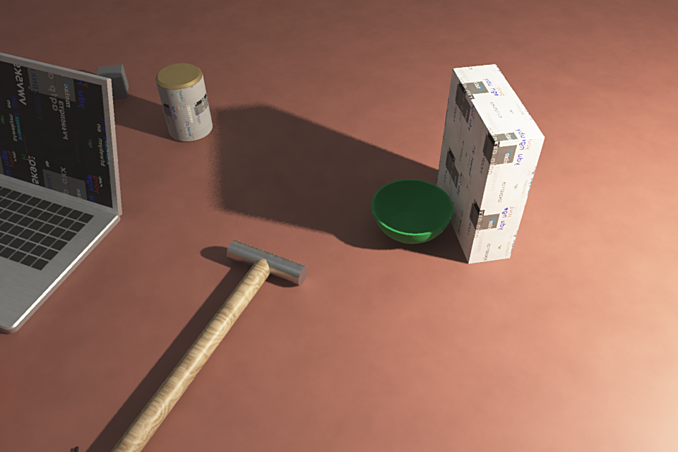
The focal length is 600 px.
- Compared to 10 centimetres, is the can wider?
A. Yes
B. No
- B.
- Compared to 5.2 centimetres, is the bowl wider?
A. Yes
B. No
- A.
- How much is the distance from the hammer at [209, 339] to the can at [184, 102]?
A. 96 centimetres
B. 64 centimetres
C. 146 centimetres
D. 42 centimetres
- D.
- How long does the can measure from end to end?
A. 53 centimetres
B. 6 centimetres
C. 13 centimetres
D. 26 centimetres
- C.
